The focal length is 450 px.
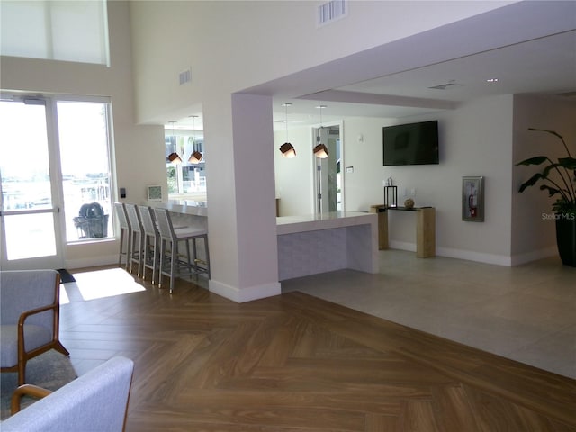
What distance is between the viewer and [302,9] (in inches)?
148

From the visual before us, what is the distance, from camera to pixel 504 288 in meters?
5.32

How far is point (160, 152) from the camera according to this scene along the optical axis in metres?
7.93

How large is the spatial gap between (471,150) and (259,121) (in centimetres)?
362

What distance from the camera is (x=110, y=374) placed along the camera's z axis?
157 centimetres

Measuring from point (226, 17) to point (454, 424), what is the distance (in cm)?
428

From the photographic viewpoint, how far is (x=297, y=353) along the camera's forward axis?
361 cm

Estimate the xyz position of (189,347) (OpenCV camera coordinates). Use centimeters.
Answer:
(-82, 109, 377)

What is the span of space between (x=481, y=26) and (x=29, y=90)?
645 cm

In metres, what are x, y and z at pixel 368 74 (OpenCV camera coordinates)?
(0.72, -1.26, 4.04)

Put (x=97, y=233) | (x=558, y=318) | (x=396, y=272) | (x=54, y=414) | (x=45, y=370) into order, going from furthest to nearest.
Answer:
(x=97, y=233), (x=396, y=272), (x=558, y=318), (x=45, y=370), (x=54, y=414)

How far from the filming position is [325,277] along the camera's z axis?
6.09 metres

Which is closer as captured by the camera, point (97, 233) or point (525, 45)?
point (525, 45)

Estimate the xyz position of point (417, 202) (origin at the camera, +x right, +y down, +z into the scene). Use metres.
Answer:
(2.21, -0.22, 7.79)

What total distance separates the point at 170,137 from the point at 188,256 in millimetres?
4023

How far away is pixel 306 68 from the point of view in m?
3.76

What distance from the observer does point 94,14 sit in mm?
7363

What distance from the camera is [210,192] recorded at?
5426mm

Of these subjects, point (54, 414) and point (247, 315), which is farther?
point (247, 315)

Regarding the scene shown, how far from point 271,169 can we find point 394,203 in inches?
141

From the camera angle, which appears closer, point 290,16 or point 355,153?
point 290,16

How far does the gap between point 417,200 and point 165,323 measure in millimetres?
4963

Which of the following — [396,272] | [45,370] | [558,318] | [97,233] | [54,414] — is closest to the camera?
[54,414]
